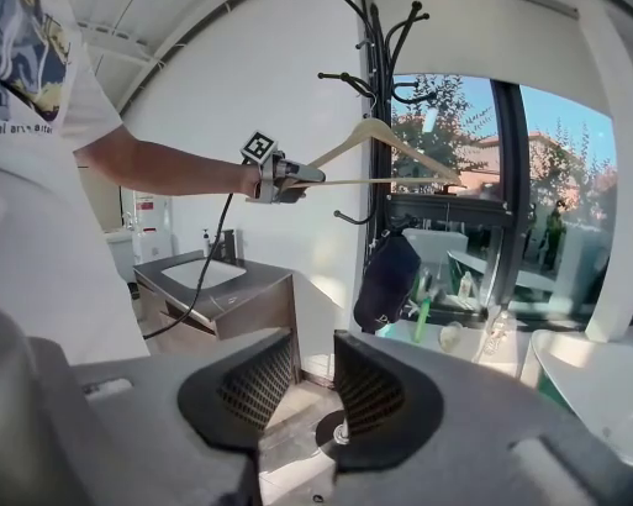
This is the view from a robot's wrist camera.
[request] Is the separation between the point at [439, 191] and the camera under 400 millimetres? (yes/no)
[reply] no
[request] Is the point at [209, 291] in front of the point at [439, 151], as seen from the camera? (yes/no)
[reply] yes
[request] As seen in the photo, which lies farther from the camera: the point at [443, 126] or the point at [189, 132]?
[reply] point at [189, 132]
